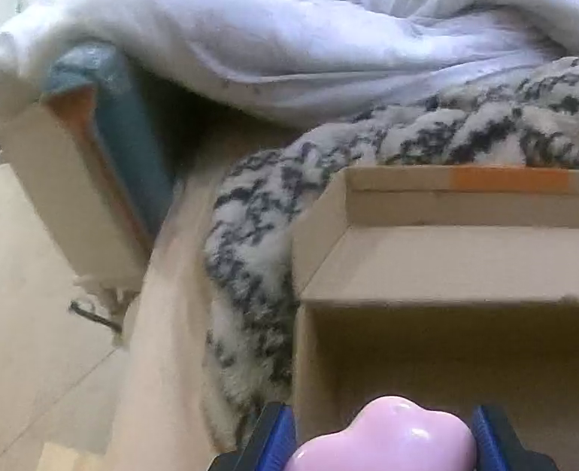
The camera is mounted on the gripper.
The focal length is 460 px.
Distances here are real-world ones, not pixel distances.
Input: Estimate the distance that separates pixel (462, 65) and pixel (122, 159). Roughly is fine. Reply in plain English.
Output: The estimated distance from pixel (122, 159) to pixel (462, 65) is 0.41m.
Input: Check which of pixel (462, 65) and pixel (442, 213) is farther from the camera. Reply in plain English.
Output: Ranking pixel (462, 65) and pixel (442, 213) by depth, the farther comes out as pixel (462, 65).
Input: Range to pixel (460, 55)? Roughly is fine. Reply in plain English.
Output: The z-distance from the camera to pixel (460, 55) is 0.53m.
